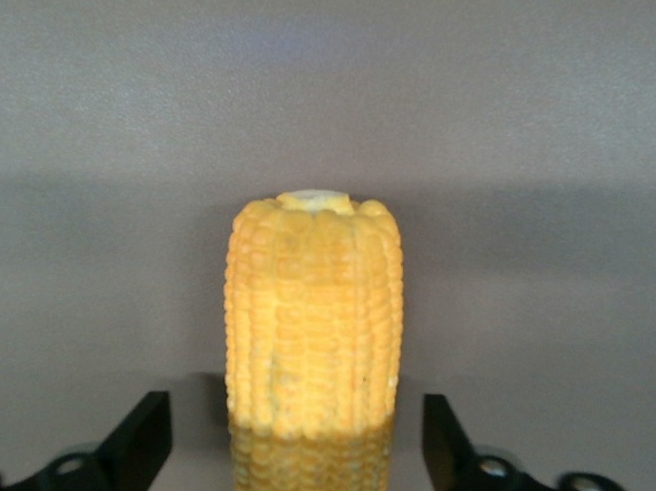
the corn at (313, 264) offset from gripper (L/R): 0.6 cm right
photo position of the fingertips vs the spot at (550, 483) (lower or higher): higher
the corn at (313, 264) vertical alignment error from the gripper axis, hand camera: 6.1 cm up
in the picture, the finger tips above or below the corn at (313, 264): below
